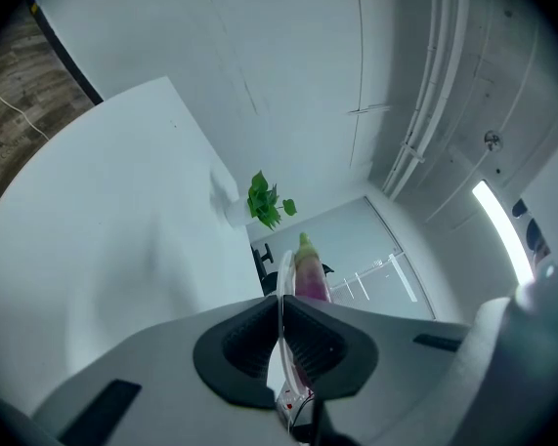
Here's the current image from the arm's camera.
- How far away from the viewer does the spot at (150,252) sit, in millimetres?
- about 128 millimetres
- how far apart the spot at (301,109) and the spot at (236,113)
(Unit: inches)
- about 22.4 inches
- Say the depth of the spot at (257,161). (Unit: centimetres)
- about 143.8 centimetres
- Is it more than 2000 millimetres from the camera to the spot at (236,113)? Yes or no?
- no
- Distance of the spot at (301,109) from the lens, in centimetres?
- about 111.7 centimetres
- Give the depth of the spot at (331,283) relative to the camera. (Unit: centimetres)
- about 191.8 centimetres
